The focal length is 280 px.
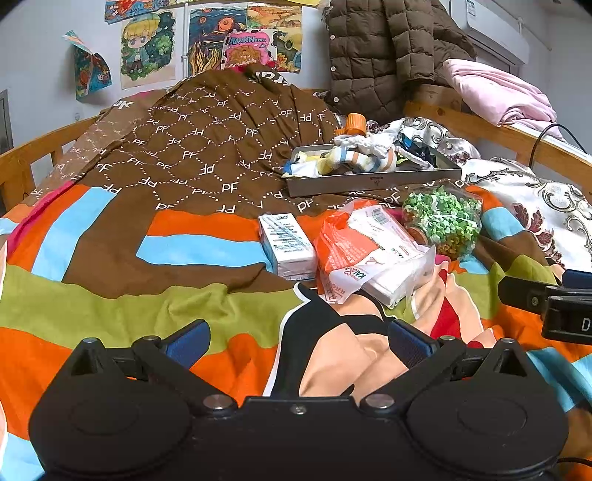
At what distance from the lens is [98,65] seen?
2.411 feet

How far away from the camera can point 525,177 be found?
39.1cm

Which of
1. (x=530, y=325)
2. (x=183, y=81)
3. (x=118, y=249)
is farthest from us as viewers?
(x=183, y=81)

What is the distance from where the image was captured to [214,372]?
0.627 feet

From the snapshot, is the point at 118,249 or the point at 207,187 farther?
the point at 207,187

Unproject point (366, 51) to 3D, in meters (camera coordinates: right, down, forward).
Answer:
(0.244, -0.740, 0.785)

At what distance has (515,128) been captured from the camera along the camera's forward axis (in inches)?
18.22

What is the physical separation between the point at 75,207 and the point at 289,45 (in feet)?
3.976

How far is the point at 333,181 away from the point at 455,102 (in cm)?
53.5

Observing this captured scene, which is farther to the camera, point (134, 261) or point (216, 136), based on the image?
point (216, 136)

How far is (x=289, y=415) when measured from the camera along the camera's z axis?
5.6 centimetres

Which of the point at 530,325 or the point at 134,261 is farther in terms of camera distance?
the point at 134,261

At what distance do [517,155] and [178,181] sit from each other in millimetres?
763

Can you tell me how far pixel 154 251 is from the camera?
31.3 cm

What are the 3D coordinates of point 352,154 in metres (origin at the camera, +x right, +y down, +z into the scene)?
(0.103, -0.195, 0.506)

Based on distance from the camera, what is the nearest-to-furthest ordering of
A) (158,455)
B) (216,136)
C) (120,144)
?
(158,455)
(120,144)
(216,136)

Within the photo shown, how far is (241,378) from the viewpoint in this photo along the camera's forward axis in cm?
18.5

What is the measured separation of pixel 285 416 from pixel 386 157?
1.797ft

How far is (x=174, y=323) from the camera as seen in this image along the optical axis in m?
0.211

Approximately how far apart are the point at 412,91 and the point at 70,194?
1.011 m

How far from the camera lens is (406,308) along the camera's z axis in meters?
0.287

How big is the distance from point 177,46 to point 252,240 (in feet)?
3.739

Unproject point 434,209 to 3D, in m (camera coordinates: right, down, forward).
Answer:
(0.213, -0.072, 0.395)
